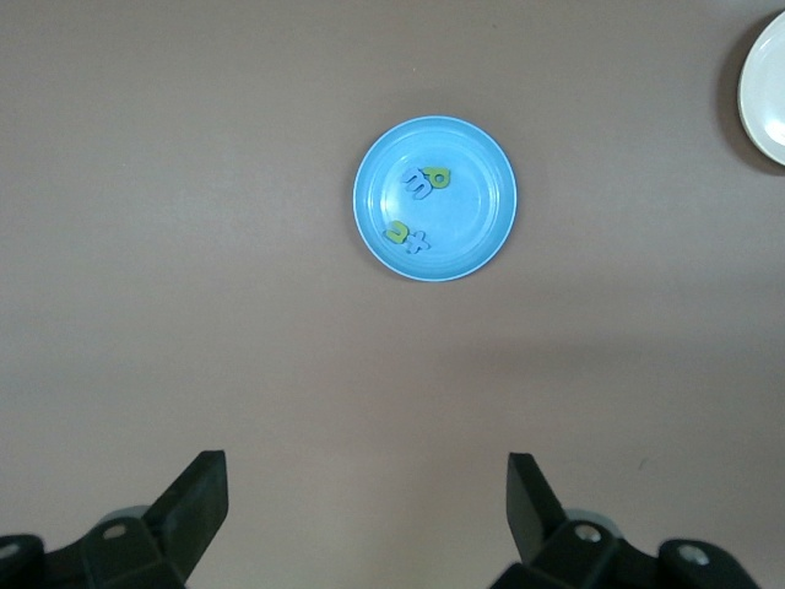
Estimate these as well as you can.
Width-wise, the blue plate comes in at 7.8 in.
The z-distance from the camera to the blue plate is 23.3 in.
